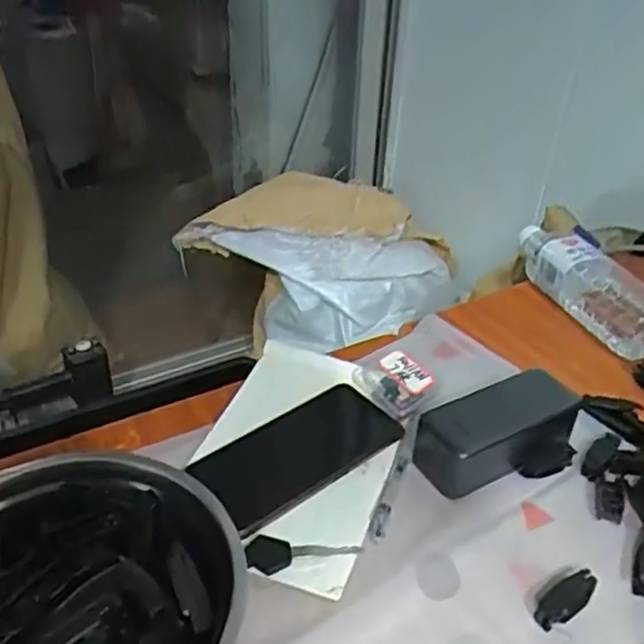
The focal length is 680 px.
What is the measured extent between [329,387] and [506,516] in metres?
0.178

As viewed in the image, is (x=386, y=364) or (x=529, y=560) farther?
(x=386, y=364)

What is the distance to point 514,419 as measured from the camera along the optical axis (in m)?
0.515

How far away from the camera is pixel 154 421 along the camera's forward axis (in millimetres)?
572

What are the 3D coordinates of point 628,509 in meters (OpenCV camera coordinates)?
(0.223, 0.137, 0.495)

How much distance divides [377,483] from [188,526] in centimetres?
14.4

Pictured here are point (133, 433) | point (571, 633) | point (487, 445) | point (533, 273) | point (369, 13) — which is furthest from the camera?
point (369, 13)

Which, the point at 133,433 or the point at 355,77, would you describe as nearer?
the point at 133,433

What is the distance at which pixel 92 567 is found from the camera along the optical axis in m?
0.370

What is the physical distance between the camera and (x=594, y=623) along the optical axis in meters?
0.431

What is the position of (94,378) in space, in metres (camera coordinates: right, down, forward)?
(-0.399, 0.099, 1.190)

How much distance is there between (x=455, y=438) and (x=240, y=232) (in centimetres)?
74.9

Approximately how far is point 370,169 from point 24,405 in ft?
2.457

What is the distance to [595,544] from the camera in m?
0.477

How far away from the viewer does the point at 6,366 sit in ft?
4.179

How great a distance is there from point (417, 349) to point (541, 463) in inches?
6.67

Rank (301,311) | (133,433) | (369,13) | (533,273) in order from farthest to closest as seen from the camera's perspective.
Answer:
(301,311) > (369,13) > (533,273) > (133,433)

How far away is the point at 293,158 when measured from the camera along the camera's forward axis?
1.449 meters

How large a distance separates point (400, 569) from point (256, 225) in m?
0.796

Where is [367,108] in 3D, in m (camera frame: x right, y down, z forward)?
(0.081, -0.381, 1.212)

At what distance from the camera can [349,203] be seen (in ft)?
3.930

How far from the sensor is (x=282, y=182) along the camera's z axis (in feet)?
3.775

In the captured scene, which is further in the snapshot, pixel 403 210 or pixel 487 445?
pixel 403 210
